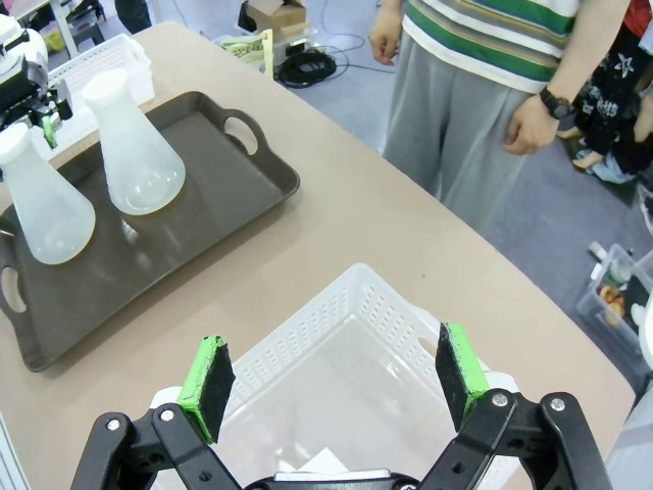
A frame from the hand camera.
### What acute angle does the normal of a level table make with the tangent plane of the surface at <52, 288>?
89°

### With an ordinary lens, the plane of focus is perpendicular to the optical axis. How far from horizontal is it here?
33°

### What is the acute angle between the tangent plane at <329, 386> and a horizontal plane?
1°

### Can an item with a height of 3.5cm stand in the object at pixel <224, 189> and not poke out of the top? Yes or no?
No

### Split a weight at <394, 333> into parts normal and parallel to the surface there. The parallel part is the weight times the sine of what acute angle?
84°

